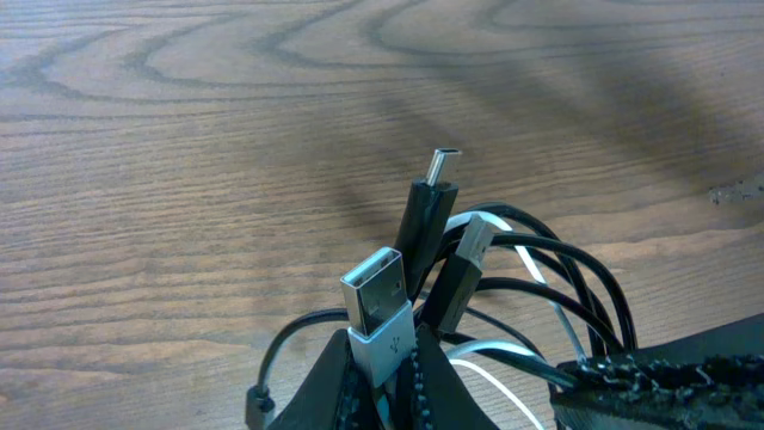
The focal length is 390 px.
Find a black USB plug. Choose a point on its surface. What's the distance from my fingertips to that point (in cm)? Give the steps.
Where the fingertips would meet: at (380, 352), depth ≈ 9.5 cm
Black USB plug: at (460, 275), depth ≈ 10.7 cm
Ahead = object depth − fingertip depth = 10.7 − 9.5 = 1.2 cm
Right of the fingertips ≈ 2.2 cm
Down from the fingertips ≈ -1.7 cm
Total distance = √(ahead² + right² + down²) = √(1.2² + 2.2² + (-1.7)²) = 3.0 cm
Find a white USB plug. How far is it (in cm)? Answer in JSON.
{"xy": [380, 330], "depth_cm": 7.8}
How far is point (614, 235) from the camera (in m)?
0.311
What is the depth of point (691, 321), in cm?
29.7
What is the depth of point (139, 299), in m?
0.278
